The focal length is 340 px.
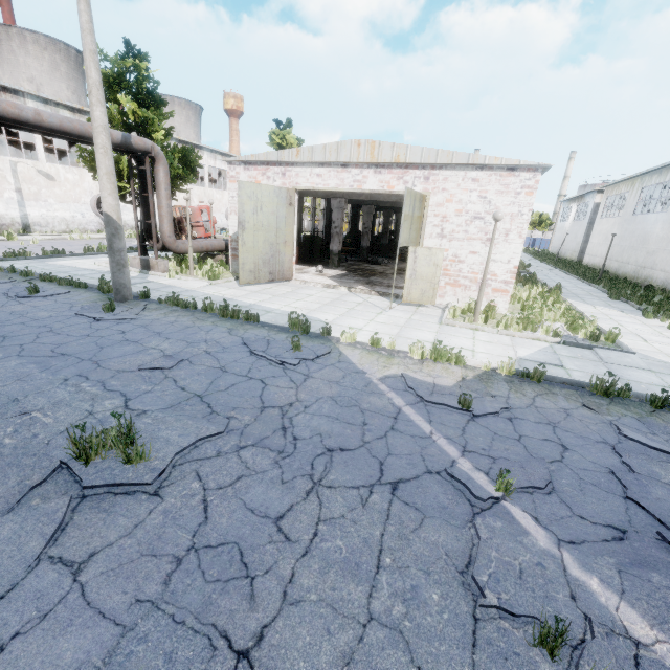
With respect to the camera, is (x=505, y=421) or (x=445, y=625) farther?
(x=505, y=421)

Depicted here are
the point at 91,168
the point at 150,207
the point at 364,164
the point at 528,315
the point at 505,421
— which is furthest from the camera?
the point at 91,168

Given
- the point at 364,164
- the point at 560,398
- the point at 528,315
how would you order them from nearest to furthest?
the point at 560,398 → the point at 528,315 → the point at 364,164

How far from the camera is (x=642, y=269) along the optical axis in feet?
77.8

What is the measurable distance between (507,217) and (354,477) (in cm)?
1123

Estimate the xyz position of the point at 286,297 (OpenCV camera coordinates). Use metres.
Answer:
(-1.81, -1.38, 12.42)

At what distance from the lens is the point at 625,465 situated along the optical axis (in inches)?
180

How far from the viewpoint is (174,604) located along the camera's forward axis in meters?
2.57

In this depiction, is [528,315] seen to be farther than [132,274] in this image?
No

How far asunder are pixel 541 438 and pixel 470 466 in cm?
155

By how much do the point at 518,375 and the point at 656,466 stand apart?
9.32 feet

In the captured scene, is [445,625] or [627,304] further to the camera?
[627,304]

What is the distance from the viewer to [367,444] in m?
4.60

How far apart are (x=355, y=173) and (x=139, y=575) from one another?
13557 mm

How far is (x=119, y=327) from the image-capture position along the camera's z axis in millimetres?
8211

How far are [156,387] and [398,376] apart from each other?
14.4ft

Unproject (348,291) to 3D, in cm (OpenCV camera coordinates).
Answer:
(56, -186, 1435)

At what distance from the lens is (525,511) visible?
3.69m

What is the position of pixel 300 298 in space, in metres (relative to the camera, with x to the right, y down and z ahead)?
(-1.26, -1.34, 12.44)

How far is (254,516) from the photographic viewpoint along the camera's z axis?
3369 millimetres

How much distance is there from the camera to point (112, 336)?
299 inches

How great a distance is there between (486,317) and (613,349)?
10.9 ft

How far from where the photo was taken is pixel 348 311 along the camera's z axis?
36.8 feet
